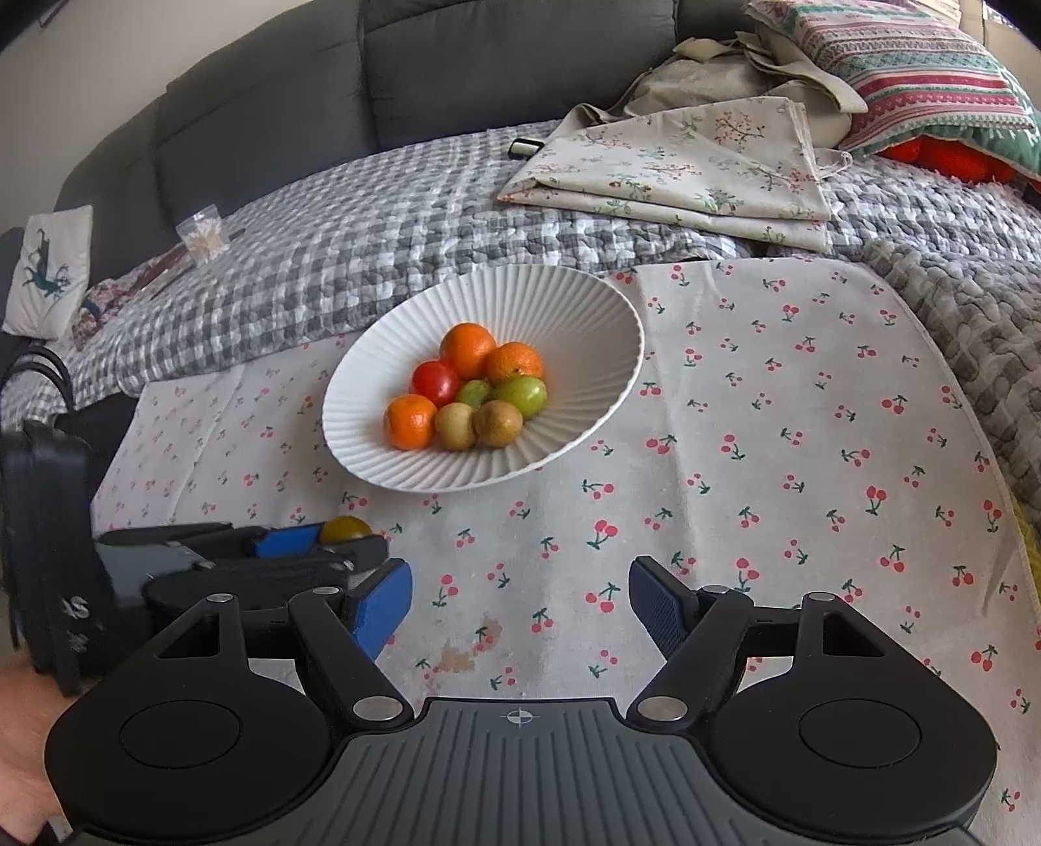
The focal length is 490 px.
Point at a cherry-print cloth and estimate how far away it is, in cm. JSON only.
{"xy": [781, 456], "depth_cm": 24.9}
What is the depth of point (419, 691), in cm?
21.6
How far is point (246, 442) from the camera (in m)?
0.38
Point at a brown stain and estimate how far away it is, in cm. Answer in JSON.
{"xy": [458, 656], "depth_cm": 22.4}
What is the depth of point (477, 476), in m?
0.25
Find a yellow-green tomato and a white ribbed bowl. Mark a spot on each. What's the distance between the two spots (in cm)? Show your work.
Yellow-green tomato: pixel (343, 529), depth ≈ 25.1 cm
White ribbed bowl: pixel (585, 313), depth ≈ 32.6 cm
Difference in the image plane ≈ 19.8 cm
Depth difference = 32.6 - 25.1 = 7.5 cm
Total distance = √(difference in the image plane² + depth difference²) = √(19.8² + 7.5²) = 21.2 cm
